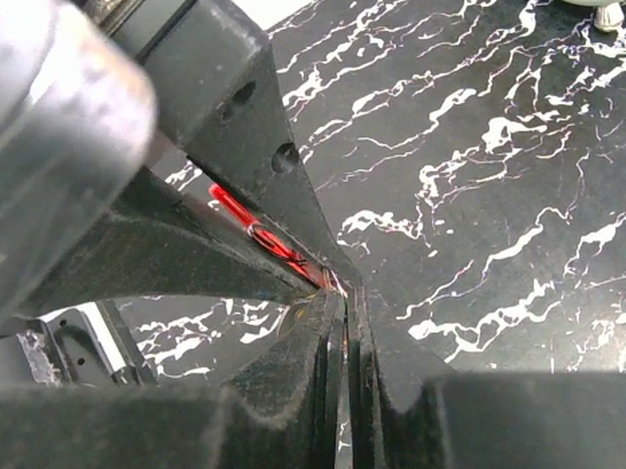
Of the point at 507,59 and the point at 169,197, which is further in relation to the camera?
the point at 507,59

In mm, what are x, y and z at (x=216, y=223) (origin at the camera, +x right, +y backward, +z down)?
(-23, -129, -3)

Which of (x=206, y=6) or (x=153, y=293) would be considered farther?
(x=153, y=293)

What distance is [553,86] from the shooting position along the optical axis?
1.523 ft

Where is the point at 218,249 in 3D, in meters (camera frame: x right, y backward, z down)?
(-0.021, -0.122, 0.003)

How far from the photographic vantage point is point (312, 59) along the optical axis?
532 millimetres

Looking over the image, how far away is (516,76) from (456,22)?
0.091 meters

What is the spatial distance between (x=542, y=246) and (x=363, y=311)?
0.326 meters

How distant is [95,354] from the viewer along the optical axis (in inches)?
17.19

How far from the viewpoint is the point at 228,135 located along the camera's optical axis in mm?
94

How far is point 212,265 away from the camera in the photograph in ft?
0.405

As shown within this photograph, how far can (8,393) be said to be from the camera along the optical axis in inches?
1.41

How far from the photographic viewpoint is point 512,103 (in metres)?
0.464

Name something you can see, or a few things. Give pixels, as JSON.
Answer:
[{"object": "red key", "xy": [236, 209]}]

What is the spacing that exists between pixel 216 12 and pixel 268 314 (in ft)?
1.172

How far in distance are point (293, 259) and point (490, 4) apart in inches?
18.87

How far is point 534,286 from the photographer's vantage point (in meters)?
0.390

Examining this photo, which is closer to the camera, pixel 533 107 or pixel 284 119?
pixel 284 119
